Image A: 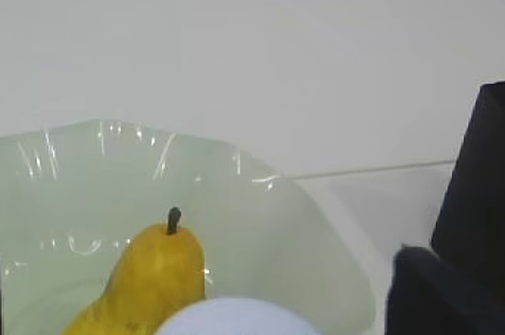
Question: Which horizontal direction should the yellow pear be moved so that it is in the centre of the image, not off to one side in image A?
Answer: Right.

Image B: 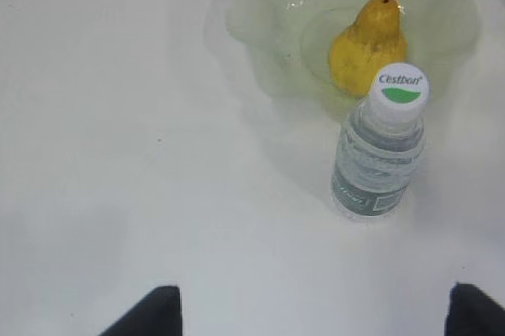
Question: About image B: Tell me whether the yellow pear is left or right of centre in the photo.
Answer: Right.

